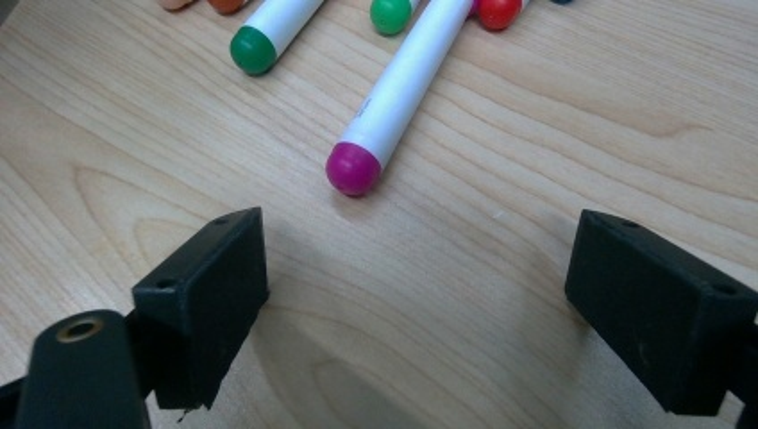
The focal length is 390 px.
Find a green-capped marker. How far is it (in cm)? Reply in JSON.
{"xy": [270, 29], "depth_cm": 13.2}
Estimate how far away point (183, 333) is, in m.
0.06
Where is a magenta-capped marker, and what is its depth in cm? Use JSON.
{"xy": [394, 99], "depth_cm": 11.7}
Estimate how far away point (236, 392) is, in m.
0.09
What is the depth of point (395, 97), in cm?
11.7
